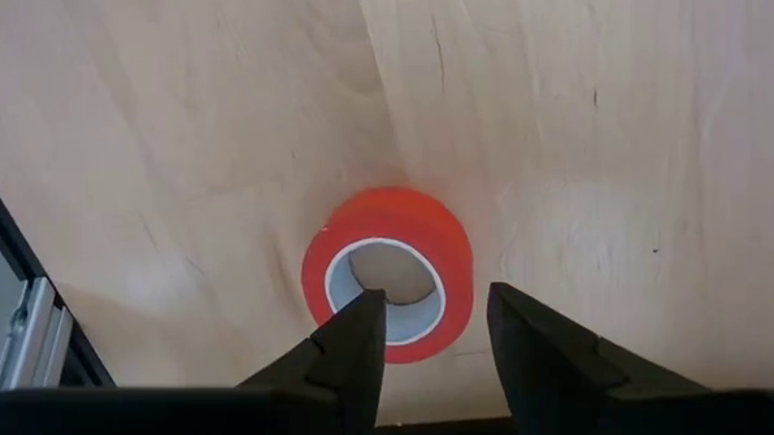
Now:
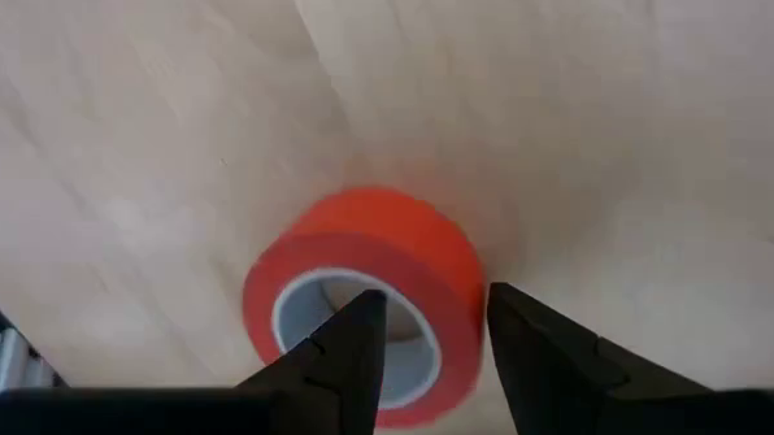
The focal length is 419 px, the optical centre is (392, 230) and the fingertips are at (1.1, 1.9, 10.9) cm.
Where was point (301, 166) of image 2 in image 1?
[350, 165]
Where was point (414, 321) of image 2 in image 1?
[432, 277]
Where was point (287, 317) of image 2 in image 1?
[336, 276]
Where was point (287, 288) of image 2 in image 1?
[340, 253]
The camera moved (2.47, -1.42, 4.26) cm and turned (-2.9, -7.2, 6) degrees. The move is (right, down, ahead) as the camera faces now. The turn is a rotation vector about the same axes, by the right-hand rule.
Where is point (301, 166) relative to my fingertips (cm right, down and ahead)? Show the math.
In image 1: (350, 165)
Lens distortion: small
Without the rotation = (350, 165) rotated by (2.9, 7.2, -6) degrees = (395, 146)
Disparity in x = 395 - 301 = 94 px
Pixels from centre = 395 - 392 = 3 px
Depth = (focal length × move right - pixels from centre × move ahead) / disparity = (419 × 2.47 - 3 × 4.26) / 94 = (1034.93 - 12.78) / 94 = 1022.15 / 94 = 10.9 cm
Right of the camera = (x - centre x) × depth / focal length = (301 - 392) × 10.9 / 419 = -2.4 cm
Down from the camera = (y - centre y) × depth / focal length = (166 - 230) × 10.9 / 419 = -1.7 cm
Offset = (right, down, depth) - fingertips = (-2.4, -1.7, 10.9) - (1.1, 1.9, 10.9) = (-3.5, -3.6, 0.0) cm
Between the fingers? no
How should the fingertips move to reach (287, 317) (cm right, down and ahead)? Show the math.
In image 1: (336, 276)
Lens distortion: small
Without the rotation = (336, 276) rotated by (2.9, 7.2, -6) degrees = (393, 257)
Disparity in x = 393 - 287 = 106 px
Pixels from centre = 393 - 392 = 1 px
Depth = (focal length × move right - pixels from centre × move ahead) / disparity = (419 × 2.47 - 1 × 4.26) / 106 = (1034.93 - 4.26) / 106 = 1030.67 / 106 = 9.7 cm
Right of the camera = (x - centre x) × depth / focal length = (287 - 392) × 9.7 / 419 = -2.4 cm
Down from the camera = (y - centre y) × depth / focal length = (317 - 230) × 9.7 / 419 = 2.0 cm
Offset = (right, down, depth) - fingertips = (-2.4, 2.0, 9.7) - (1.1, 1.9, 10.9) = (-3.5, 0.1, -1.2) cm
Between the fingers? maybe
